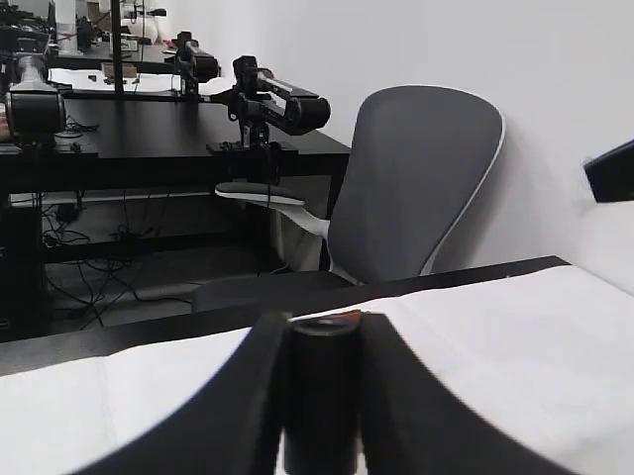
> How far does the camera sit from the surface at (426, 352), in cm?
Its depth is about 59.7 cm.
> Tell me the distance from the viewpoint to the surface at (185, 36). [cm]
It's 210.6 cm away.
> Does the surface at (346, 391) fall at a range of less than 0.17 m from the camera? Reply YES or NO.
YES
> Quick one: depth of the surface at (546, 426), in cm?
50.3 cm, roughly.
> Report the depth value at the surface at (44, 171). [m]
About 1.164 m from the camera.
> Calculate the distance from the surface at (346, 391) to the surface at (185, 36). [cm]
I'd say 223.5 cm.
